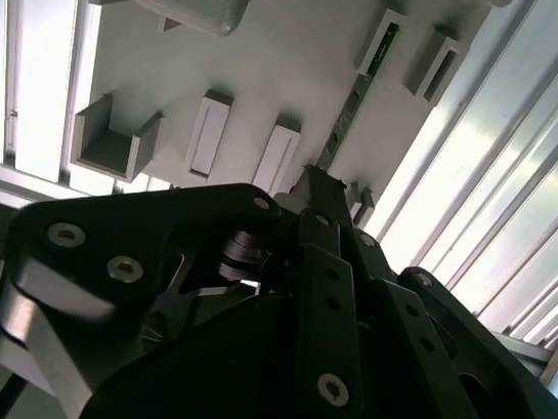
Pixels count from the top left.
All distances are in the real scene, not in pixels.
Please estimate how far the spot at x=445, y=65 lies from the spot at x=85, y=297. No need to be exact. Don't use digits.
Twenty-two centimetres
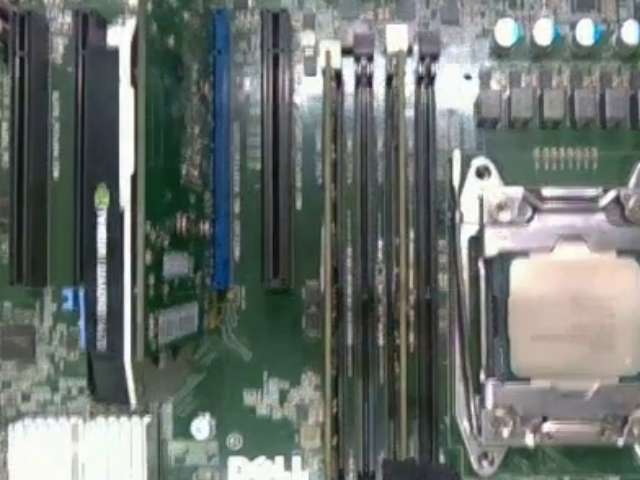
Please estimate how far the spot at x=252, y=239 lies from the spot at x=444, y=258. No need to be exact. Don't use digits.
Six centimetres
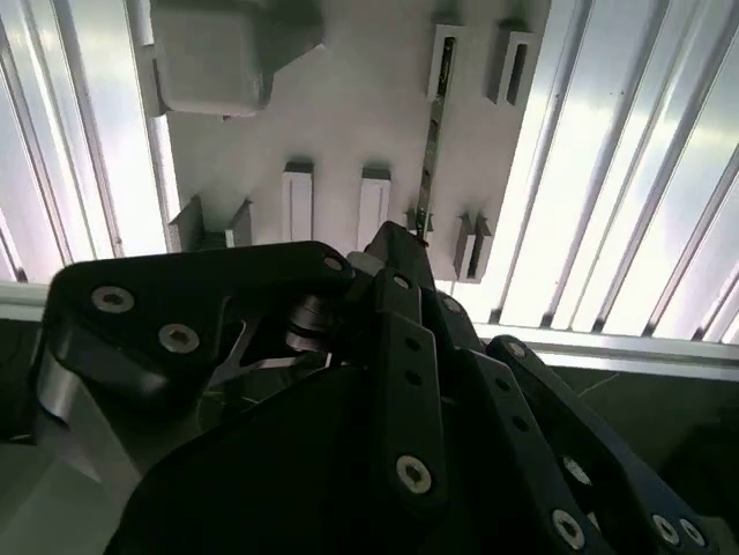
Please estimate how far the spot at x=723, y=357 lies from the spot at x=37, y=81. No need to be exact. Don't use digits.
Fifty-two centimetres
